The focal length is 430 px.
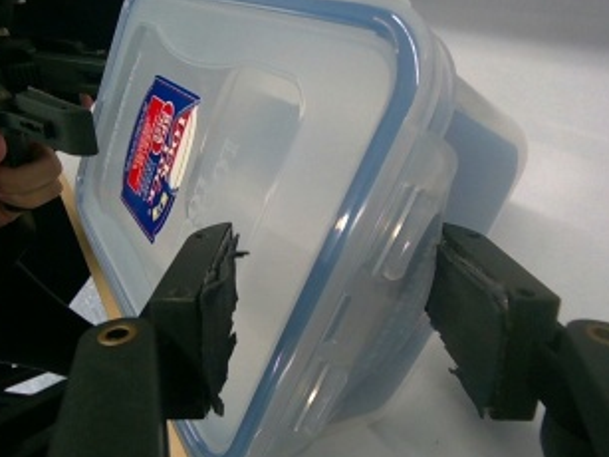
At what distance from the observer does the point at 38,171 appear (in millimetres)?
280

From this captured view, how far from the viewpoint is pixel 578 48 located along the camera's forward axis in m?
0.169

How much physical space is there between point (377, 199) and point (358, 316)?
0.023 metres

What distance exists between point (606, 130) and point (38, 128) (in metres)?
0.238

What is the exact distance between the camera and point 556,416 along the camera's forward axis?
2.51 inches

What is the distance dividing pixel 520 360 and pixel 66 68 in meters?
0.283

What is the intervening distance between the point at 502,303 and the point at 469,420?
0.288 feet

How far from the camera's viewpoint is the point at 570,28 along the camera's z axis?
0.572 feet

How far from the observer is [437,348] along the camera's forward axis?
14.9cm

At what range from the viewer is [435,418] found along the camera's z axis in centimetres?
14.4

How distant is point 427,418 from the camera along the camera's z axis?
14.5 centimetres

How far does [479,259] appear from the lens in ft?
0.259

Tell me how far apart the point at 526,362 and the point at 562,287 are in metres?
0.085

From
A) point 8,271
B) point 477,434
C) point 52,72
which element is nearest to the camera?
point 477,434

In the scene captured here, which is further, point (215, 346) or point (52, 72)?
point (52, 72)

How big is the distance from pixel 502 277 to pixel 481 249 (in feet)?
0.039

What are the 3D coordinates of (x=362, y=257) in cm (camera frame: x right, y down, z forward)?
(1.0, 0.5, 7.8)

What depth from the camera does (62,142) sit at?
204 millimetres

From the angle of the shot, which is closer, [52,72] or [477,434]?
[477,434]

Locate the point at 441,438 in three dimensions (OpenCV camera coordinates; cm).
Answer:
(4.5, 6.8, 14.0)

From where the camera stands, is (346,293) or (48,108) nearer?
(346,293)

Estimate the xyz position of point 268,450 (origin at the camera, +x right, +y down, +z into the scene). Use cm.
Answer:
(-0.8, 4.7, 9.0)

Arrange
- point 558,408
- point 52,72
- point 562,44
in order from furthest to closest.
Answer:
1. point 52,72
2. point 562,44
3. point 558,408
